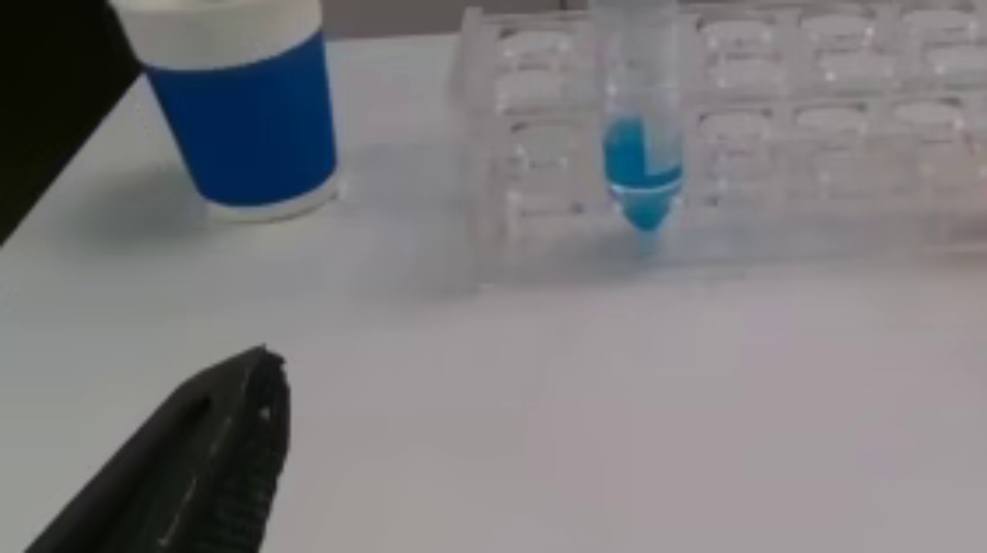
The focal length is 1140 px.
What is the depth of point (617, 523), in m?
0.323
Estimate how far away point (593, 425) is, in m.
0.354
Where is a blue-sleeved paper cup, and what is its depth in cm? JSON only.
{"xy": [201, 19], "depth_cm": 39.7}
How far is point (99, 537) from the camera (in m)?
0.090
